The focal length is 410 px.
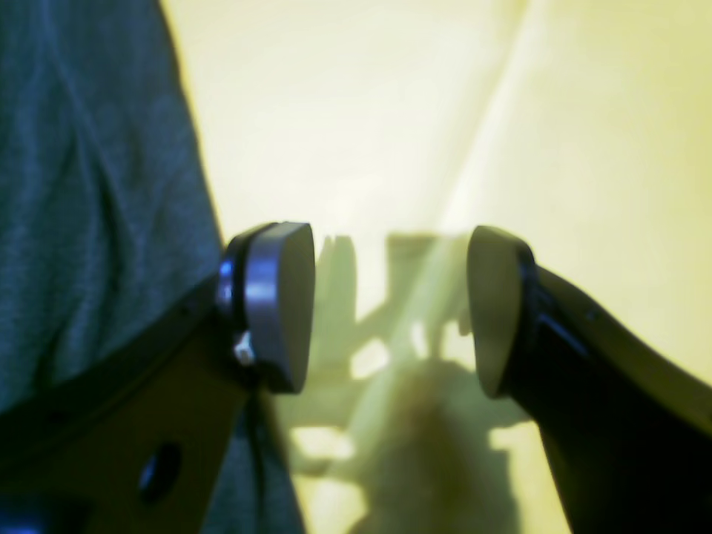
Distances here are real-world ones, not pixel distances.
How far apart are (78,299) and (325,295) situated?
0.312 ft

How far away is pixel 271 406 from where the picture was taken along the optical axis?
0.178 m

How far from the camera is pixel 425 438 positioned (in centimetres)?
18.3

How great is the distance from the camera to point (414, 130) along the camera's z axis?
168mm

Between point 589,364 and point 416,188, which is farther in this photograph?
point 416,188

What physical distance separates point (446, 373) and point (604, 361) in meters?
0.121

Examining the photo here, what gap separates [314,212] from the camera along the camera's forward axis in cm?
16.8

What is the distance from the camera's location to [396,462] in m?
0.184

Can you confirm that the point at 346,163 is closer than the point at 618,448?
No

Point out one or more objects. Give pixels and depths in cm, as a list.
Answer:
- T-shirt (21,185): 16.2 cm

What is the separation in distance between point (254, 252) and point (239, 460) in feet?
0.421

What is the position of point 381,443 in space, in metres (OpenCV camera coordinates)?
(0.012, 0.079, 0.182)

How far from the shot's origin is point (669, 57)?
0.572 ft

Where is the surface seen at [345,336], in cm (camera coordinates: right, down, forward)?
(-0.4, 3.0, 17.5)

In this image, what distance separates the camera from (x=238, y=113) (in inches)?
6.36

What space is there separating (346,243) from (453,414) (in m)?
0.092

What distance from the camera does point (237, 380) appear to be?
0.307 ft
